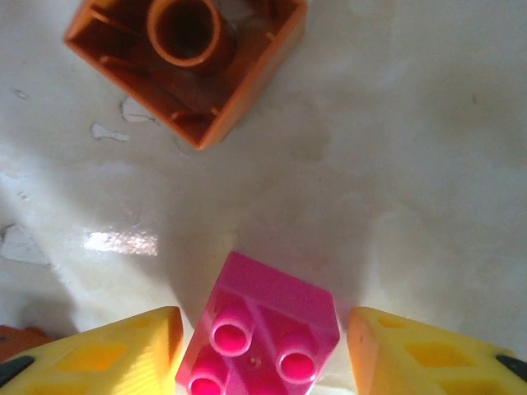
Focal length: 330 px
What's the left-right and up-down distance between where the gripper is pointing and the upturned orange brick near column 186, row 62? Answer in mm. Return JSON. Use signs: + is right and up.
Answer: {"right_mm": -15, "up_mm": 70}
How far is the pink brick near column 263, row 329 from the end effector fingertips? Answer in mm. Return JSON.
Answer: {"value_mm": 17}
